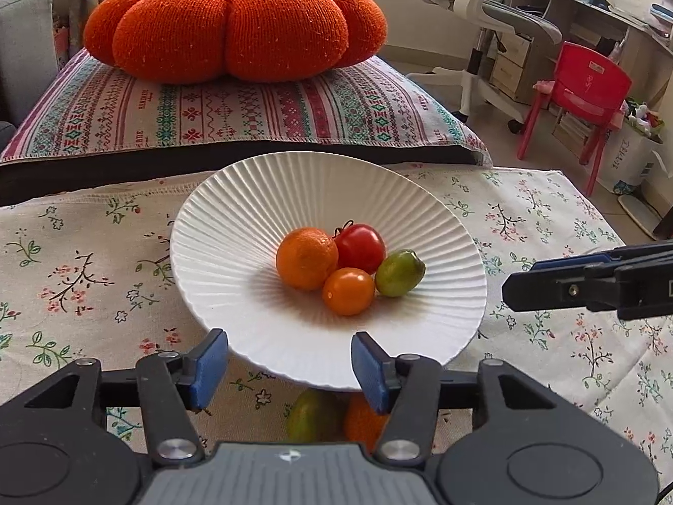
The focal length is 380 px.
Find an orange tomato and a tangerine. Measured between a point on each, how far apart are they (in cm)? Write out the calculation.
Orange tomato: pixel (350, 288), depth ≈ 23.4 cm
Tangerine: pixel (307, 251), depth ≈ 23.7 cm
Offset across the image ≈ 3.5 cm
Depth offset = 23.7 - 23.4 = 0.3 cm
Distance = √(offset across the image² + depth offset²) = √(3.5² + 0.3²) = 3.5 cm
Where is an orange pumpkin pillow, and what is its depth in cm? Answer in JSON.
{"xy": [256, 23], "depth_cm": 29.3}
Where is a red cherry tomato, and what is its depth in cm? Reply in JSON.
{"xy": [361, 249], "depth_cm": 25.7}
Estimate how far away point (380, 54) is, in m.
1.887
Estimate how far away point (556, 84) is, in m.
1.018
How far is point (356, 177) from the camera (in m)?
0.317
